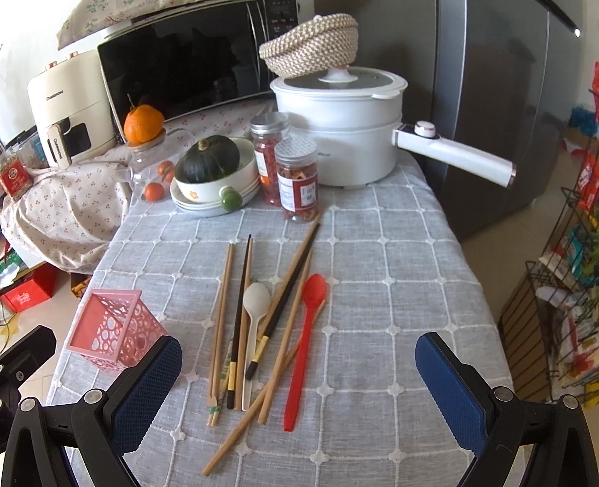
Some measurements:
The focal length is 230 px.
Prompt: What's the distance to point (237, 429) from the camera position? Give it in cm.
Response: 22.1 centimetres

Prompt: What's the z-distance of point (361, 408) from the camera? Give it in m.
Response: 0.233 metres

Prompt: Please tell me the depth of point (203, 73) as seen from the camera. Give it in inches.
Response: 19.6 inches

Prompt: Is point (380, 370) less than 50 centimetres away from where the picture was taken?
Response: yes

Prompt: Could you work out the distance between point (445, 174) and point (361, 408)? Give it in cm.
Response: 50.9 centimetres

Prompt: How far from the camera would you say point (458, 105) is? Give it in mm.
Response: 413 millimetres

